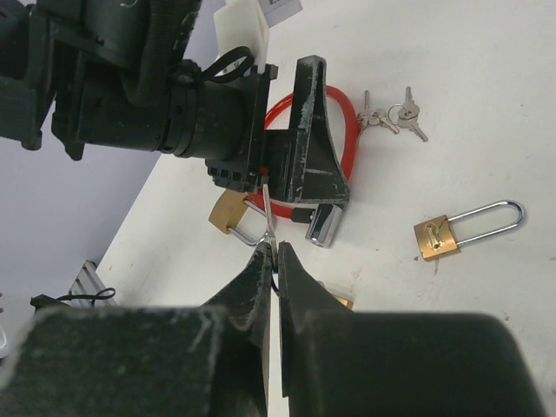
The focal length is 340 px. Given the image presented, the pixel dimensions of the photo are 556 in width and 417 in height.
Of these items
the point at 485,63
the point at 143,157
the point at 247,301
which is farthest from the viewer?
the point at 143,157

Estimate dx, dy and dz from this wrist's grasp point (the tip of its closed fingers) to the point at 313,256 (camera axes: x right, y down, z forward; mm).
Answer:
(35, 28, 187)

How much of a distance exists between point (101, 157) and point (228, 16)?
586 millimetres

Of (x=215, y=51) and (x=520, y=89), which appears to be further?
(x=215, y=51)

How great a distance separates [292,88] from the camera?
0.50m

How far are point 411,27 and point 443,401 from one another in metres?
0.45

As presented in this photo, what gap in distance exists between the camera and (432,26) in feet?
1.20

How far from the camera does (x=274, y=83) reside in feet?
1.75

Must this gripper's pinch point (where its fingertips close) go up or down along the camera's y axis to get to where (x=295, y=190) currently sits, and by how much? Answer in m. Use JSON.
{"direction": "up", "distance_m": 0.032}

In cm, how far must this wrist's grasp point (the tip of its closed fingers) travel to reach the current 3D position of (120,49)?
12.6

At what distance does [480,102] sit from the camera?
29.0cm

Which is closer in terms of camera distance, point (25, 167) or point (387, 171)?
point (387, 171)

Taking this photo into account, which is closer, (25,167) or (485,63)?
(485,63)

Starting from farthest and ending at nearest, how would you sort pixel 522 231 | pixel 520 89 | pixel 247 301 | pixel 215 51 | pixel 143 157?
1. pixel 215 51
2. pixel 143 157
3. pixel 520 89
4. pixel 522 231
5. pixel 247 301

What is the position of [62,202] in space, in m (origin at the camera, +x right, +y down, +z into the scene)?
(-0.447, -0.017, 0.692)

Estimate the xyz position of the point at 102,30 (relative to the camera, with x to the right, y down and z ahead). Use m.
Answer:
(-0.086, -0.088, 0.163)

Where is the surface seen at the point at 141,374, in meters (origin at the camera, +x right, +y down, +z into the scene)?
(-0.013, 0.015, 0.030)

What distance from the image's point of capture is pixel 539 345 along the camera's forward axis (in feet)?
0.65

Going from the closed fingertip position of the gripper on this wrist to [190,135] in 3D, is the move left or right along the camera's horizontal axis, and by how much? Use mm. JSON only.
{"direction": "left", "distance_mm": 57}

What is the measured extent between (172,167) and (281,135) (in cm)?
46.6

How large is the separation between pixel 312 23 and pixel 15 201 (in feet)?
2.08

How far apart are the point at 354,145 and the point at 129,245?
1.537 feet

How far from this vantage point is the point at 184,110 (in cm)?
21.6

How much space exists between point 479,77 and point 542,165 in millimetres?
108

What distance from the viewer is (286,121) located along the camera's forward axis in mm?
468

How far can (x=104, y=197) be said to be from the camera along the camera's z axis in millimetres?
741

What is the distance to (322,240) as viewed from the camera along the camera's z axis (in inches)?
12.52
